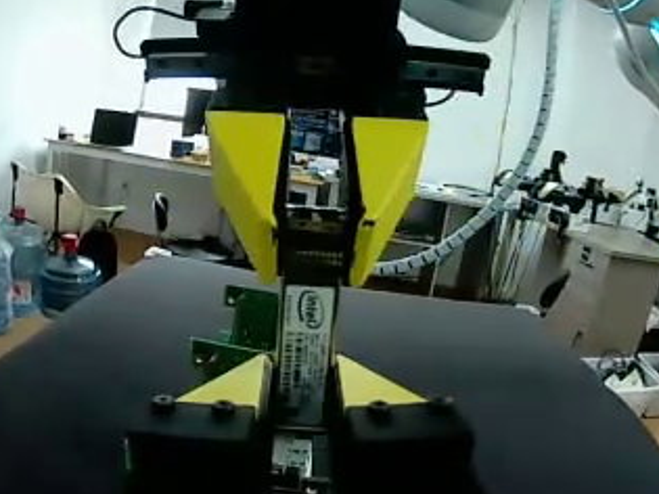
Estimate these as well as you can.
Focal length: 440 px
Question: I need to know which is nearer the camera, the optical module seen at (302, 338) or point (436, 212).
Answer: optical module seen at (302, 338)

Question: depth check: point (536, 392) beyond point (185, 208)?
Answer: no

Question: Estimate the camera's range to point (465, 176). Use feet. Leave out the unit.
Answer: 9.7

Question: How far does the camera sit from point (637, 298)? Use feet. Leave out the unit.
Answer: 5.7

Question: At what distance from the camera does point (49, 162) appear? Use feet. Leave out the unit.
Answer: 7.9

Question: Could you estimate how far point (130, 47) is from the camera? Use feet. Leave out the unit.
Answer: 9.3

